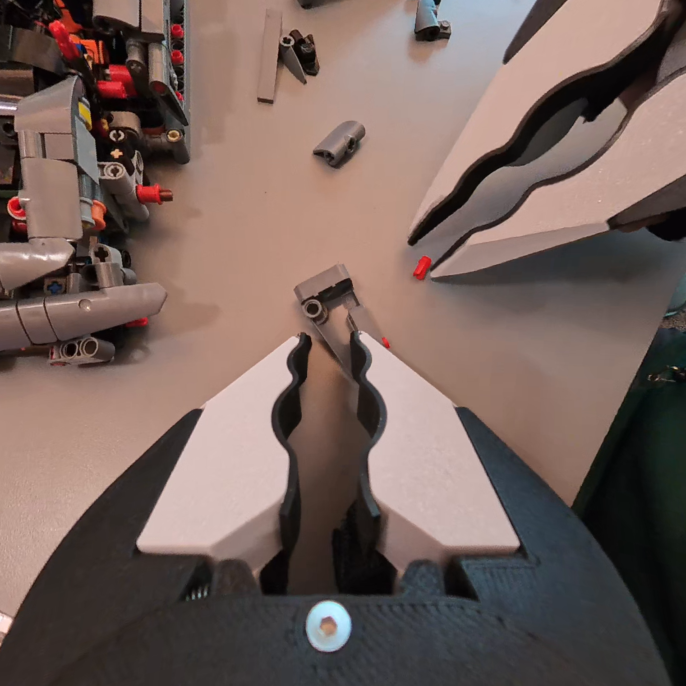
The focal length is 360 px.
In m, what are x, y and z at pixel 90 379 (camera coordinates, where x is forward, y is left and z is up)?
(0.138, 0.098, -0.016)

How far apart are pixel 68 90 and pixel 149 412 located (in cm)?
10.9

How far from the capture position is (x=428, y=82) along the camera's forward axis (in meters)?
0.21

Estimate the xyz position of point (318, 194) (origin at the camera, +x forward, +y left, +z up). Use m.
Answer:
(0.181, 0.012, 0.068)

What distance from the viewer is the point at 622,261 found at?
19.5cm

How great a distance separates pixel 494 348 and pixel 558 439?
0.05m

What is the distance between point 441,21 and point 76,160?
0.689 feet

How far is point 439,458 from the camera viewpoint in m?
0.08

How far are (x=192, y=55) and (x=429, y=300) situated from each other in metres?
0.17

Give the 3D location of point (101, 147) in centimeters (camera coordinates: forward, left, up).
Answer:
(14.4, 9.2, 7.3)

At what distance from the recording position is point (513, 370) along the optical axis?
16.6 cm

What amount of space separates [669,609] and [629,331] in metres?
0.12

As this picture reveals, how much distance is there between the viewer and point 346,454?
0.14 m

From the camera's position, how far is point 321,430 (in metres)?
0.14

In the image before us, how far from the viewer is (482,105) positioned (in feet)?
0.46

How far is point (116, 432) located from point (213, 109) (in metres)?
0.16

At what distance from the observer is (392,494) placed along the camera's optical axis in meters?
0.07

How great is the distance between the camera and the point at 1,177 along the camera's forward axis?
12.2 centimetres
